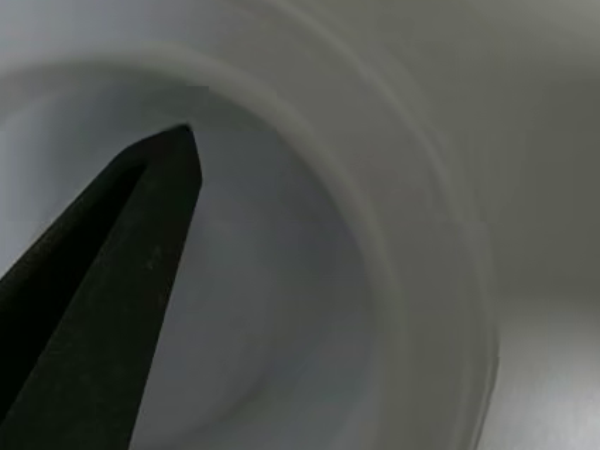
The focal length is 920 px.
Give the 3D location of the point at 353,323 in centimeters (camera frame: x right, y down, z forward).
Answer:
(0.9, 1.6, 14.7)

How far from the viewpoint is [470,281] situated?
0.124 metres

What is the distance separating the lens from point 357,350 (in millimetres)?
146

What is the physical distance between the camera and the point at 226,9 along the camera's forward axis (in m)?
0.120

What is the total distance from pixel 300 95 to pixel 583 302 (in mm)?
63

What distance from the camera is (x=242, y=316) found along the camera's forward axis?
0.154 m

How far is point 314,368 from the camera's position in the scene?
15.0 cm

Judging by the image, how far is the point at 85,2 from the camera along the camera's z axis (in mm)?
124

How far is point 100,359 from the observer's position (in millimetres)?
100

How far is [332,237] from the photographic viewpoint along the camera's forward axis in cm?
14.8

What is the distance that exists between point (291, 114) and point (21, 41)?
0.036 meters

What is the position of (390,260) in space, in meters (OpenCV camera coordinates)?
(0.012, 0.005, 0.124)

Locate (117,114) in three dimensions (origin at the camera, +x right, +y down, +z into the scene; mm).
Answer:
(-28, -18, 152)

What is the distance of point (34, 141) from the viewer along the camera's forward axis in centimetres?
15.5

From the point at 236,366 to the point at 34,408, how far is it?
2.78 inches
